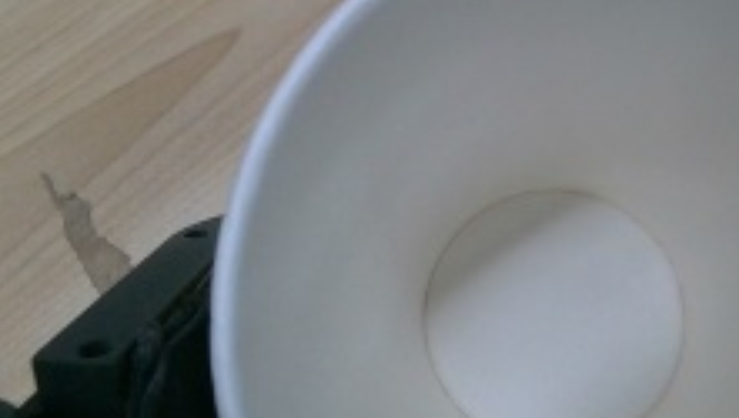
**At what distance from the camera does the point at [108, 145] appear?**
Maybe 170 millimetres.

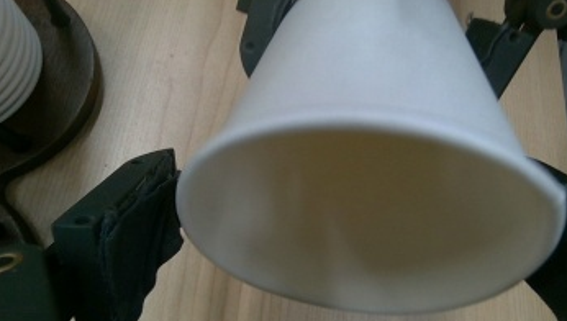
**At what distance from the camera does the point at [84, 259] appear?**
Maybe 60 millimetres.

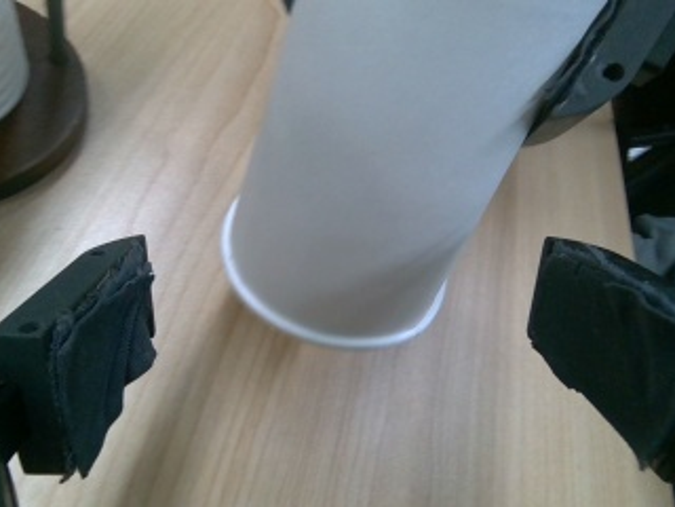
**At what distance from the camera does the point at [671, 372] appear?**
Maybe 67 millimetres.

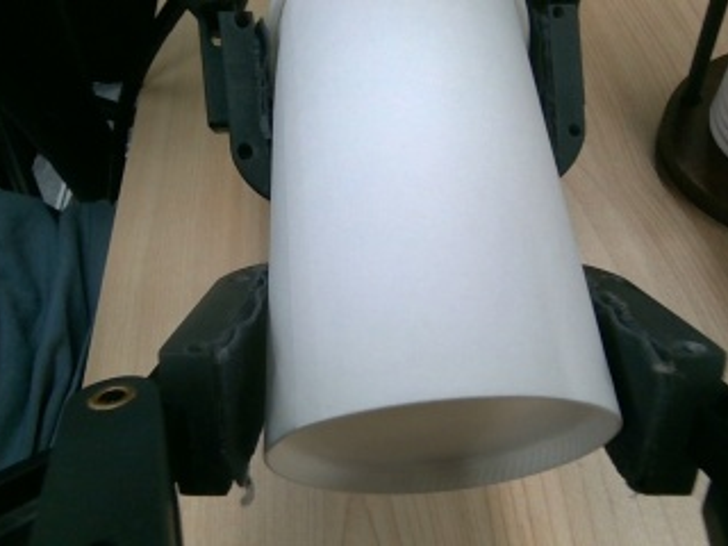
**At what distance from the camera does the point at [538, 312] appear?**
Maybe 64 millimetres.

